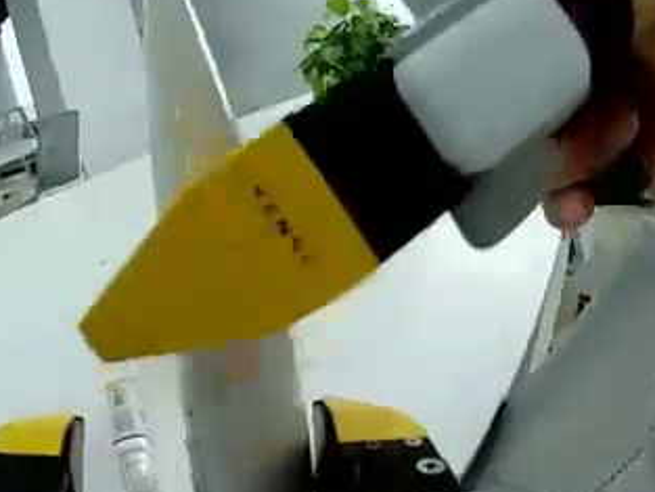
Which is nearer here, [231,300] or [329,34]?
[231,300]

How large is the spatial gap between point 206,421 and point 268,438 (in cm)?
1.4

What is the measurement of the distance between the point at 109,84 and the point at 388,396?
3.049 metres

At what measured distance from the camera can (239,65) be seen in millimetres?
3217

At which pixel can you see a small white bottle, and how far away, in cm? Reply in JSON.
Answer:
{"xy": [130, 442], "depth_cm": 29.6}

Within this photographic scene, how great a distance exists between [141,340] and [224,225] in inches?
0.95

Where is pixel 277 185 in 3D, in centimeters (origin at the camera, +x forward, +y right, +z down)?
(6.1, -0.7, -0.8)

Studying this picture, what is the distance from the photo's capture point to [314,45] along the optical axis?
117.1cm

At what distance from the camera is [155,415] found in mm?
358

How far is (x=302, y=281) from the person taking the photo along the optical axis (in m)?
0.065

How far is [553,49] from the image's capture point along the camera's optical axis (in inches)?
2.27

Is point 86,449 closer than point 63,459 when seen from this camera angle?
No

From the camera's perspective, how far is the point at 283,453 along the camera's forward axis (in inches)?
3.53

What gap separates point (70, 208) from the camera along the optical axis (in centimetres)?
92.7

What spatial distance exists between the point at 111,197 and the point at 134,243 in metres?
0.334

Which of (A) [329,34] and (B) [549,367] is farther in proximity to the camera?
(A) [329,34]

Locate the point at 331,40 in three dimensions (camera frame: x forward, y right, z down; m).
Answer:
(1.088, 0.034, -0.536)

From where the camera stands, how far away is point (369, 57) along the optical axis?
109.2 centimetres
